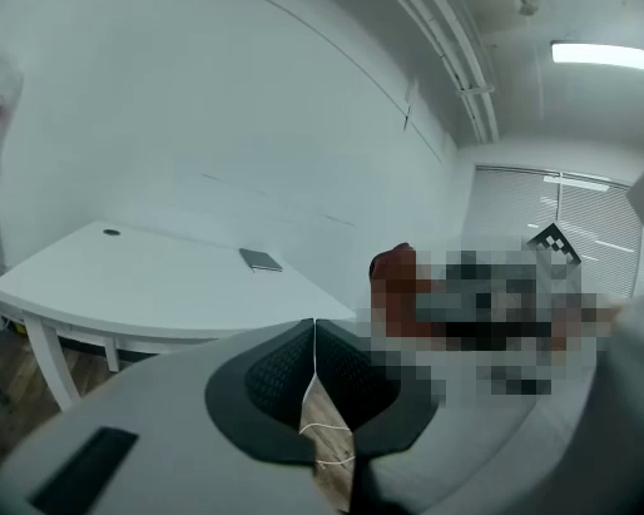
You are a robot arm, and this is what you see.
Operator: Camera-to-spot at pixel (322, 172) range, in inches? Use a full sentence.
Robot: Relative to the camera, the spot at pixel (322, 172) sits at a depth of 42.8 inches.
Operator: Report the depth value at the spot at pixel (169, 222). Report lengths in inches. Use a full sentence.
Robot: The z-distance from the camera to the spot at pixel (169, 222) is 27.4 inches.
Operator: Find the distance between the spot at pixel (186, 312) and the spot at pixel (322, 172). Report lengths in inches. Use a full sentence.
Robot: In the real scene, the spot at pixel (186, 312) and the spot at pixel (322, 172) are separated by 40.2 inches, point to point.
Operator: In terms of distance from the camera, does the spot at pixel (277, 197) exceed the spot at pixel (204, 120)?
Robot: yes
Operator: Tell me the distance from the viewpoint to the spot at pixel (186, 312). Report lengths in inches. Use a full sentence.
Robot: Measured from the camera, the spot at pixel (186, 312) is 14.7 inches away.
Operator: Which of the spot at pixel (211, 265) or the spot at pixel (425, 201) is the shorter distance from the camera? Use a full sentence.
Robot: Between the spot at pixel (211, 265) and the spot at pixel (425, 201), the lens is nearest to the spot at pixel (211, 265).
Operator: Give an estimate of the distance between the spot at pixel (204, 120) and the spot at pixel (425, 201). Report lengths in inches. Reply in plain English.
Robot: Straight-line distance, the spot at pixel (204, 120) to the spot at pixel (425, 201): 86.0 inches.
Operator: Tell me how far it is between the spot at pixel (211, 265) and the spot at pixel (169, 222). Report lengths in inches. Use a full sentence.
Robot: The real-world distance between the spot at pixel (211, 265) and the spot at pixel (169, 222) is approximately 12.8 inches.
